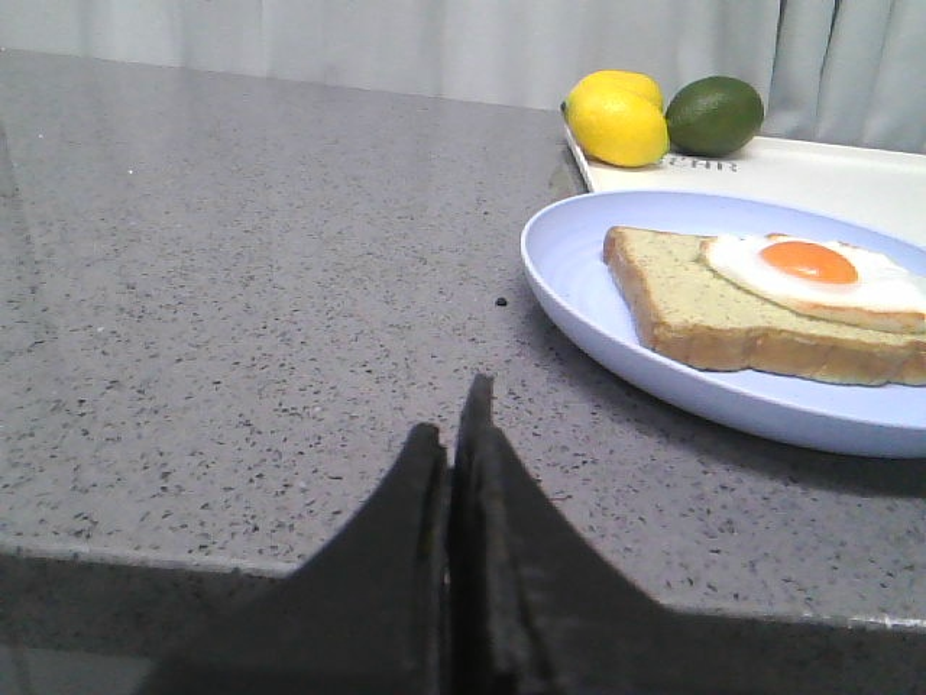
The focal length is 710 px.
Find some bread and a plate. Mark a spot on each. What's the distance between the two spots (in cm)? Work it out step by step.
Bread: at (702, 322), depth ≈ 27.9 cm
Plate: at (863, 420), depth ≈ 21.6 cm
Offset across the image ≈ 3.9 cm
Depth offset = 27.9 - 21.6 = 6.3 cm
Total distance = √(offset across the image² + depth offset²) = √(3.9² + 6.3²) = 7.4 cm
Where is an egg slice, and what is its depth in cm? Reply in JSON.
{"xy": [834, 281], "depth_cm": 30.1}
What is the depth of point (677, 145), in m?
0.594
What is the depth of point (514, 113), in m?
0.691
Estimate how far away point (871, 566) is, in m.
0.205
